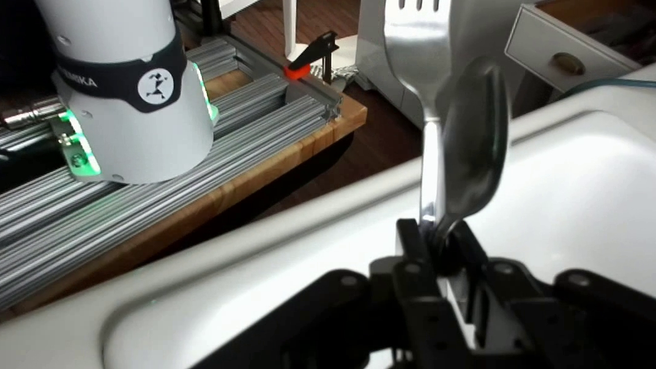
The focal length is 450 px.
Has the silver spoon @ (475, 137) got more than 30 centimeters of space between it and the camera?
no

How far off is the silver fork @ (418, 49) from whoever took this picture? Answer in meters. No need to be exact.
0.18

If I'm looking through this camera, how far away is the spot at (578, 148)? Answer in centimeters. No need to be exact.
53

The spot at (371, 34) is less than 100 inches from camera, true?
yes

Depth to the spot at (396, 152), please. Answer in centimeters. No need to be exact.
194

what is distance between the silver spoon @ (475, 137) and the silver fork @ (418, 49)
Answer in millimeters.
57

